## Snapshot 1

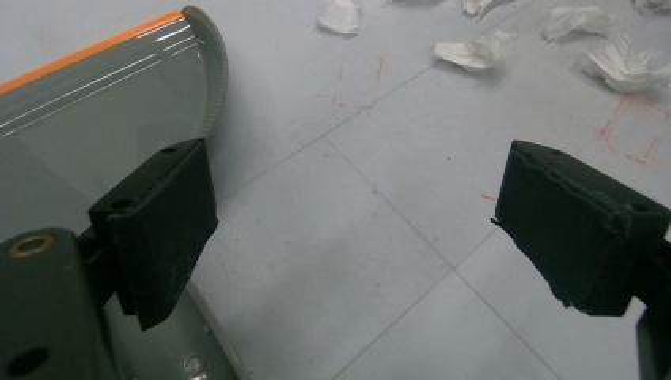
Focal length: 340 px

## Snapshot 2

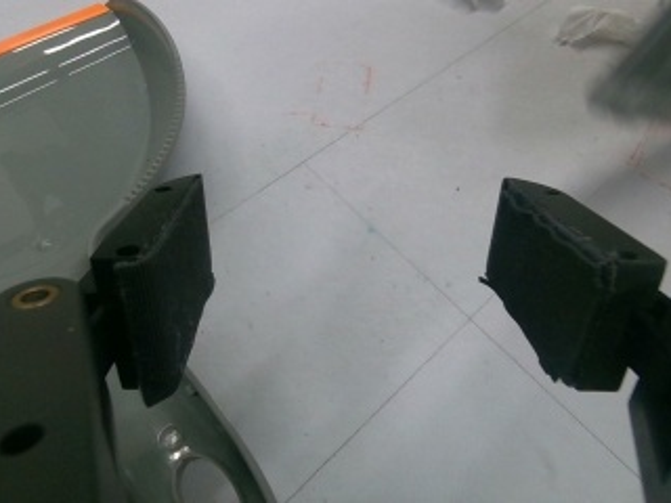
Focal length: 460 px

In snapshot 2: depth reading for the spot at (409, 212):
18.5 cm
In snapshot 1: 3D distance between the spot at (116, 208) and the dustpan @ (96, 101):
16.5 cm
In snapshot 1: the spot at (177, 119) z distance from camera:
18.6 cm
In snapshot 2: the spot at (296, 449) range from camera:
13.8 cm
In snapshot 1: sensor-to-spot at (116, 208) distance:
6.6 cm
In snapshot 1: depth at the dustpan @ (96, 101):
19.2 cm
